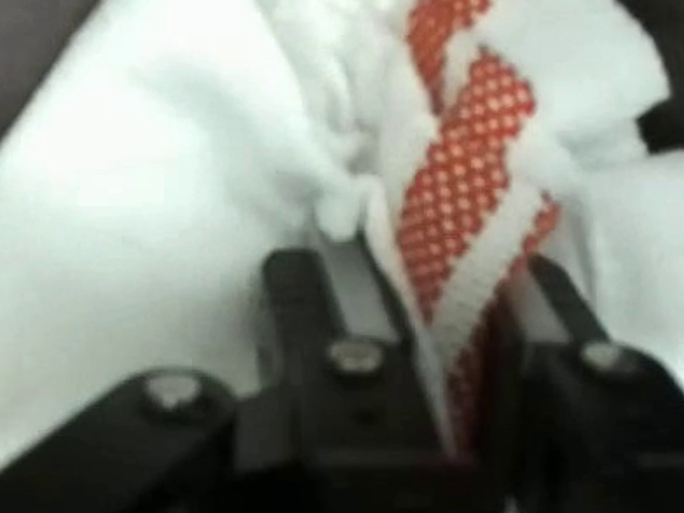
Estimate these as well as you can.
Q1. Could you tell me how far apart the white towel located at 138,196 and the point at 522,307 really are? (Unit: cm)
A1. Around 4.8cm.

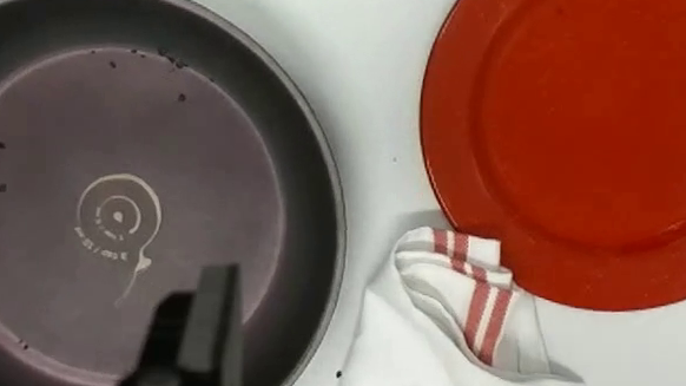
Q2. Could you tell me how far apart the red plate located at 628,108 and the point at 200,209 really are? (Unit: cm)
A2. Around 29.2cm.

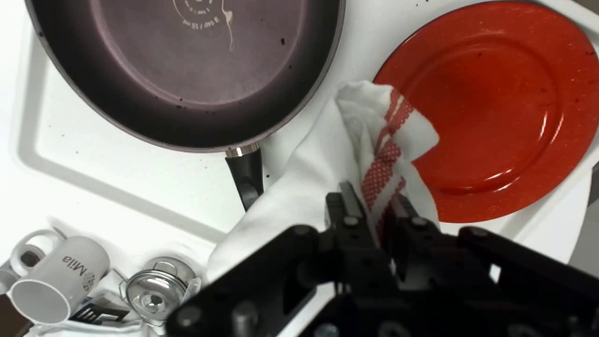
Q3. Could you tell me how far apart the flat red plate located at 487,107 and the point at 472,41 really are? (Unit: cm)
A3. Around 8.0cm.

